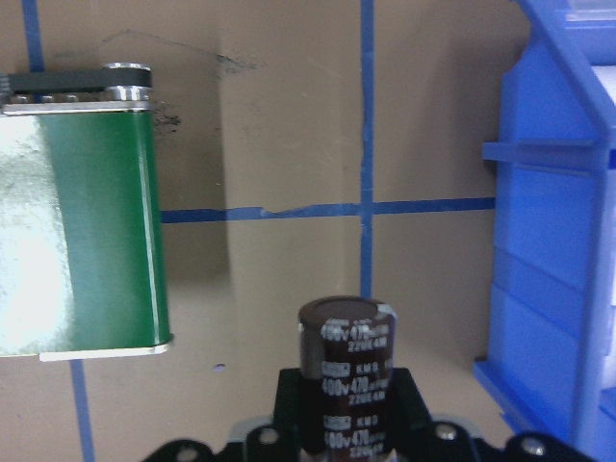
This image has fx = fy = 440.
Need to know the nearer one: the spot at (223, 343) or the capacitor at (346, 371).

The capacitor at (346, 371)

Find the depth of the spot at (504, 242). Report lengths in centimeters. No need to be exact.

35 cm

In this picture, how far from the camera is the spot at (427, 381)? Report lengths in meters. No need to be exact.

0.39 m

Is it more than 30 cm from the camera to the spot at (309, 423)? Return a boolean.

False

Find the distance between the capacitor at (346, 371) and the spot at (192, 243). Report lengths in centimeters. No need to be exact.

24 cm

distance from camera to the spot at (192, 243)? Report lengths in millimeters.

346 mm

